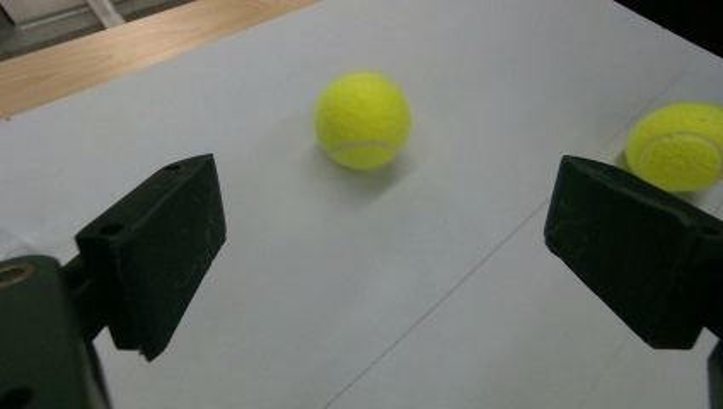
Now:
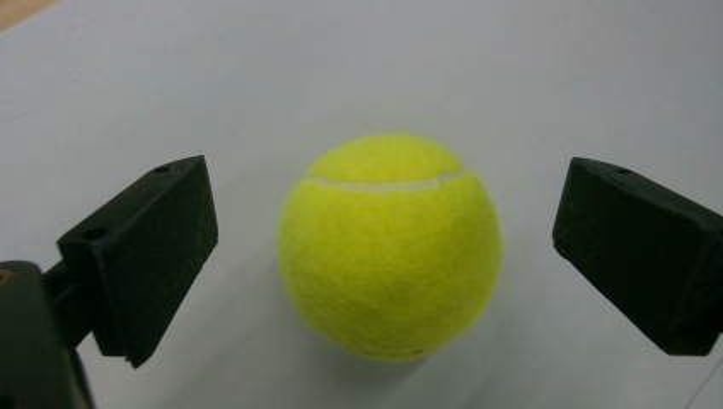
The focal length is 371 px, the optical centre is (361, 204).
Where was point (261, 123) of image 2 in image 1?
[303, 94]
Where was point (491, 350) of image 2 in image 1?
[417, 192]
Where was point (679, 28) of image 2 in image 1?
[521, 70]
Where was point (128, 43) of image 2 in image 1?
[239, 60]
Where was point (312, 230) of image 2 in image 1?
[332, 92]
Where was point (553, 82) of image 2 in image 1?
[453, 87]
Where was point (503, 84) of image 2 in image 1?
[427, 87]
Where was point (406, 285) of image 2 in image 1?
[367, 105]
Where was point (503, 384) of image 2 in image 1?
[423, 206]
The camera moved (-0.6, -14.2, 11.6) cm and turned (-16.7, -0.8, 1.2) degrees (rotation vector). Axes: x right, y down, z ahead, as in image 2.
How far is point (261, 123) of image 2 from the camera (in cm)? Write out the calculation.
Same point in image 1: (303, 94)
Lens distortion: small
Corrected for the turn = (303, 94) rotated by (16.7, 0.8, -1.2) degrees = (296, -37)
Disparity in y = -37 - 123 = -160 px
Pixels from centre = -37 - 204 = -241 px
Depth = (focal length * move down - pixels from centre * move ahead) / disparity = (371 * (-14.2) - (-241) * 11.6) / (-160) = (-5268.2 - (-2795.6)) / (-160) = -2472.6 / (-160) = 15.5 cm
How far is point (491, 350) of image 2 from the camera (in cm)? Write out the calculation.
Same point in image 1: (417, 192)
Lens distortion: small
Corrected for the turn = (417, 192) rotated by (16.7, 0.8, -1.2) degrees = (424, 78)
Disparity in y = 78 - 350 = -272 px
Pixels from centre = 78 - 204 = -126 px
Depth = (focal length * move down - pixels from centre * move ahead) / disparity = (371 * (-14.2) - (-126) * 11.6) / (-272) = (-5268.2 - (-1461.6)) / (-272) = -3806.6 / (-272) = 14.0 cm
